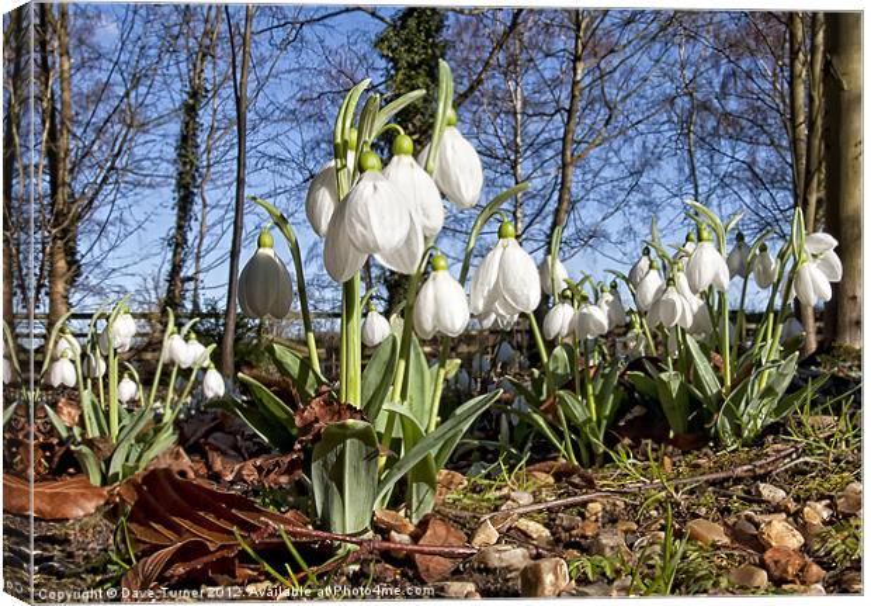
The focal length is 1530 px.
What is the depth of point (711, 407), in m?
0.554
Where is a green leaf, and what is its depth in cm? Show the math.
Position in the image: (437, 439)
Edge pixels: (377, 498), (500, 390)
Apparent size = sqrt((500 - 377)^2 + (498 - 390)^2) = 164 px
Actual size: about 4.5 cm
Distance = focal length * actual size / apparent size = 1530 * 4.5 / 164 = 42.0 cm
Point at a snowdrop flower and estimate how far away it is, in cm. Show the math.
Position in the image: (370, 225)
Edge pixels: (347, 280), (380, 159)
Apparent size = sqrt((380 - 347)^2 + (280 - 159)^2) = 125 px
Actual size: about 3.1 cm
Distance = focal length * actual size / apparent size = 1530 * 3.1 / 125 = 37.9 cm
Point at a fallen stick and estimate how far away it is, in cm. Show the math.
Position in the image: (659, 482)
Edge pixels: (482, 519), (800, 452)
Apparent size = sqrt((800 - 482)^2 + (519 - 452)^2) = 325 px
Actual size: about 11.1 cm
Distance = focal length * actual size / apparent size = 1530 * 11.1 / 325 = 52.3 cm
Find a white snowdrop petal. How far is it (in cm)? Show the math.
Position in the image: (322, 198)
Edge pixels: (316, 232), (328, 162)
Apparent size = sqrt((328 - 316)^2 + (232 - 162)^2) = 71 px
Actual size: about 2.0 cm
Distance = focal length * actual size / apparent size = 1530 * 2.0 / 71 = 43.1 cm
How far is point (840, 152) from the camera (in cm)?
56.0
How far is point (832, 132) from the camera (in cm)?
56.0
